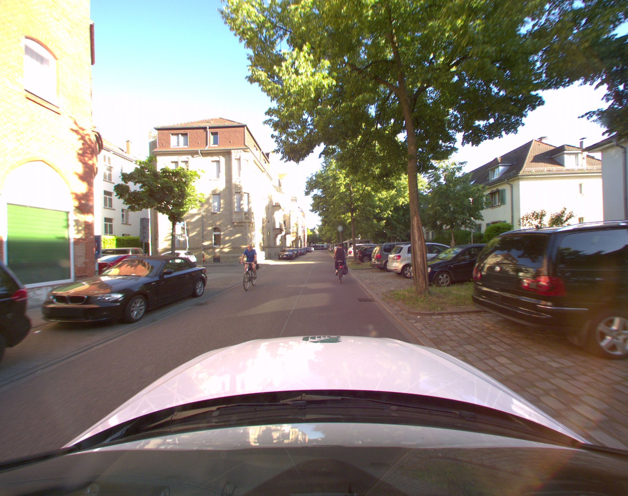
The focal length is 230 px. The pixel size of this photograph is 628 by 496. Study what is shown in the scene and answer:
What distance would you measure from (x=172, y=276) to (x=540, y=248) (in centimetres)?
779

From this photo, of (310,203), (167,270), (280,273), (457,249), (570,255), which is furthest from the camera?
(310,203)

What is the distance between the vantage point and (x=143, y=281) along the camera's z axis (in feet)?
18.4

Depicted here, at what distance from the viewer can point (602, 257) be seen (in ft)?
10.6

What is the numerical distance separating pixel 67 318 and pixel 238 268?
15001 mm

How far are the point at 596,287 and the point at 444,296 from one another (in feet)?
10.2

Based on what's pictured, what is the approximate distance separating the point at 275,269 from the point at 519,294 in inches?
564

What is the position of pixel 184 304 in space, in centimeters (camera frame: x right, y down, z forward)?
(-387, 167, 682)

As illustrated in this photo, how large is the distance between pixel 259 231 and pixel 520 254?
94.7 feet

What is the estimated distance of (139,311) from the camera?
543cm

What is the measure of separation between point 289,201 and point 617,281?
45694mm

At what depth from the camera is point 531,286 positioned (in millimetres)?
3249

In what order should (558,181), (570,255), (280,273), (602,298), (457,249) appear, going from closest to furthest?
(602,298) → (570,255) → (457,249) → (280,273) → (558,181)

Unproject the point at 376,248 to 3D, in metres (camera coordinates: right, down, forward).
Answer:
(3.55, 0.13, 14.29)

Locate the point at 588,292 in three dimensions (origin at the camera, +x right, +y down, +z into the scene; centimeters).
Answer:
(346, 58, 301)

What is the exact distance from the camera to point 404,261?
10665 mm

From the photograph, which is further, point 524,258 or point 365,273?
point 365,273

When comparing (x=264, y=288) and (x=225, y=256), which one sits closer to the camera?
(x=264, y=288)

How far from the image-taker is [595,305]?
311 cm

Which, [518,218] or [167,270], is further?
[518,218]

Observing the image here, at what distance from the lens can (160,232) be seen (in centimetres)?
2491

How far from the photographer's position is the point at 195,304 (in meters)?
7.00

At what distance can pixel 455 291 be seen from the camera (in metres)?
6.55
